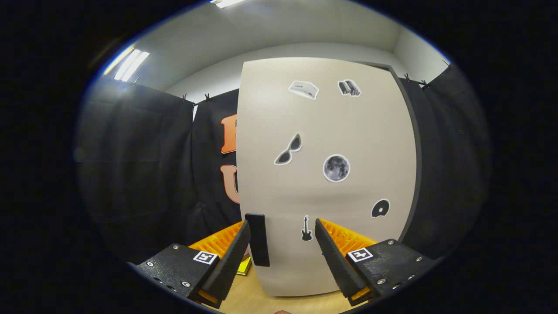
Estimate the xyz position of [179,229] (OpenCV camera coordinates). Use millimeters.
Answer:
(-677, 503, 651)

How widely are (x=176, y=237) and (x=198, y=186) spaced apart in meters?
0.459

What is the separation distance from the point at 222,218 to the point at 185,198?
0.305 m

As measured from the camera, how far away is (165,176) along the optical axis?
0.664 metres

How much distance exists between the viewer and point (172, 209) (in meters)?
0.651

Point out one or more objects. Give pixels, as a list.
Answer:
- wooden floor (249,296)
- dark bar handle (258,239)
- shoe cabinet door (324,174)

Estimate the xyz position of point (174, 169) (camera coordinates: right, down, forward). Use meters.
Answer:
(-0.716, 0.054, 0.741)

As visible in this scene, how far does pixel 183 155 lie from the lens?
0.839 metres

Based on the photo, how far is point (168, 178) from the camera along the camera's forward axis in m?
0.687

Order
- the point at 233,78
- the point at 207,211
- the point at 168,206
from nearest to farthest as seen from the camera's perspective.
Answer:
1. the point at 168,206
2. the point at 207,211
3. the point at 233,78

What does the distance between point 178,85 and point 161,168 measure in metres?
1.994

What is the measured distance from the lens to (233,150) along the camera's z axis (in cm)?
79.6

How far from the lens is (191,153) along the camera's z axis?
2.968 ft

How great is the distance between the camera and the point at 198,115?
92.8 cm

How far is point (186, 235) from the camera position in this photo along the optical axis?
0.687m

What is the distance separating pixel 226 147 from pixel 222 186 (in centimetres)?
27.5

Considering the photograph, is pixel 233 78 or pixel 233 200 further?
pixel 233 78
